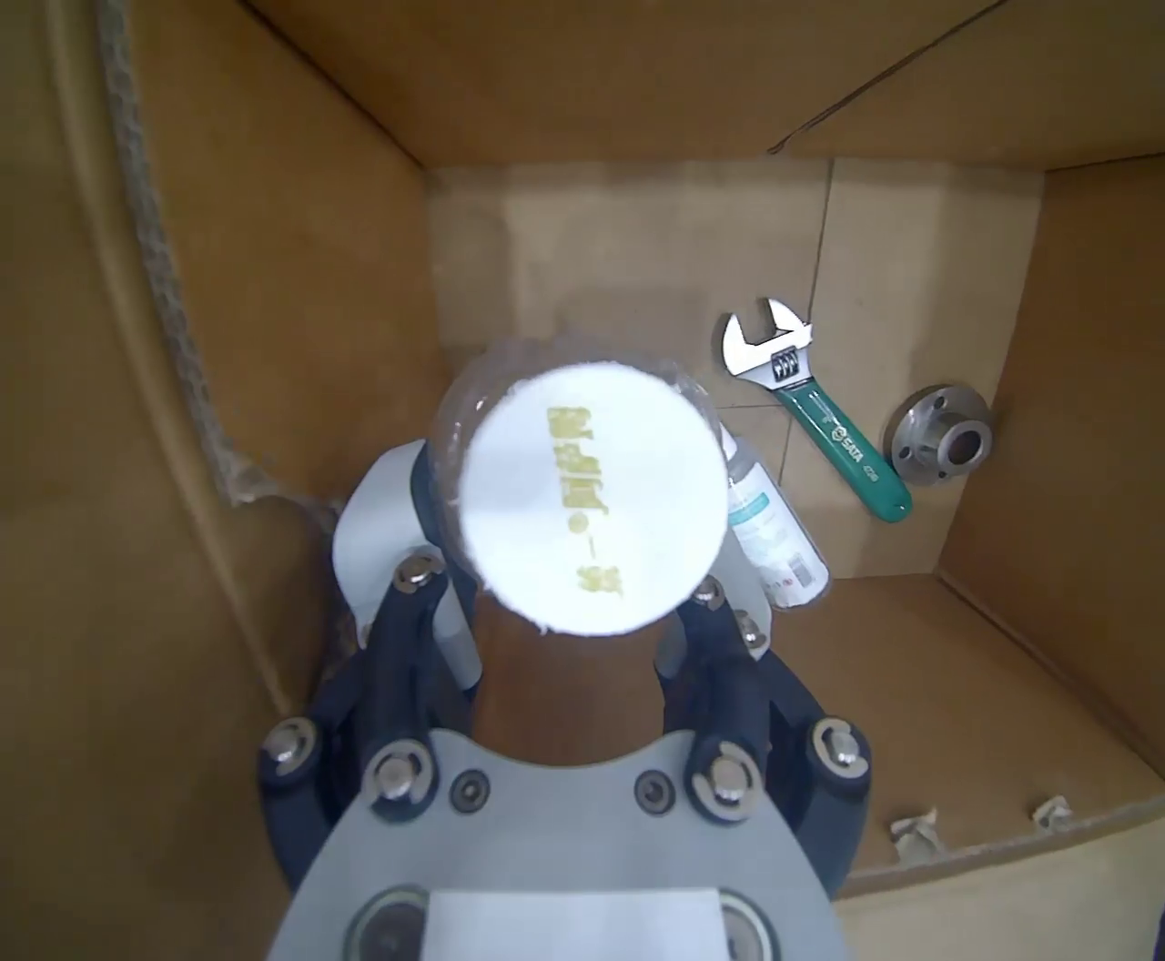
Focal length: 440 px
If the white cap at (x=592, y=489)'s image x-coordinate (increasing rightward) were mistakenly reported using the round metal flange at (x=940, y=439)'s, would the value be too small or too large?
too large
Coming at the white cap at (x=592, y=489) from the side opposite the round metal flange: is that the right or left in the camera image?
left
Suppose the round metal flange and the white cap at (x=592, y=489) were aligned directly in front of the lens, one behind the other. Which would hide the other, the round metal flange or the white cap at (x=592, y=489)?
the white cap
